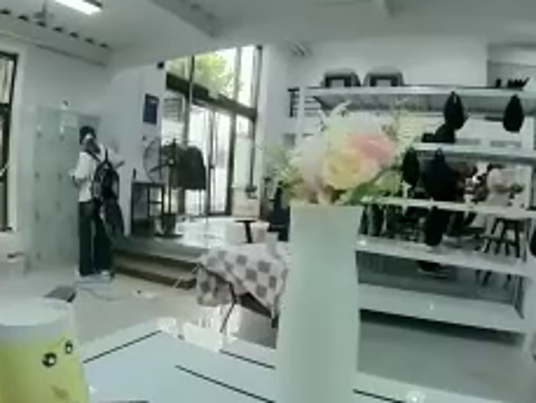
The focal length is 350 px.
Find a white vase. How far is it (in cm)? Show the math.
Pixel: (321, 301)
Edge pixels: (281, 311), (358, 316)
Size in the image = √((358 - 281)² + (316 - 311)²) = 77 px
Real size ≈ 8.2 cm
Depth = focal length · real size / size in the image = 350 · 8.2 / 77 = 37.3 cm
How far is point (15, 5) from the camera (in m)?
2.731
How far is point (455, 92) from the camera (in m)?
2.377
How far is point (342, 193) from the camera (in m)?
0.319
